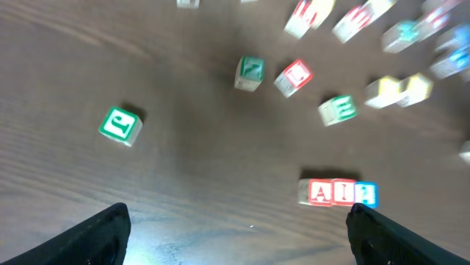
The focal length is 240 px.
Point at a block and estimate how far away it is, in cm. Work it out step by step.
Location: (296, 76)
Edge pixels: (280, 89), (307, 66)
Size in pixels = √((307 − 280)² + (89 − 66)²) = 35 px
True size ≈ 4.5 cm
Depth = focal length × true size ÷ size in pixels = 240 × 4.5 ÷ 35 = 30.9 cm
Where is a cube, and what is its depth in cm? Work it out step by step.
Location: (121, 125)
Edge pixels: (114, 139), (128, 112)
Size in pixels = √((128 − 114)² + (139 − 112)²) = 30 px
True size ≈ 3.1 cm
Depth = focal length × true size ÷ size in pixels = 240 × 3.1 ÷ 30 = 24.8 cm
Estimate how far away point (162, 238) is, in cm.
26.0
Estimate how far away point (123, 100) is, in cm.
28.1
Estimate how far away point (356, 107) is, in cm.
34.9
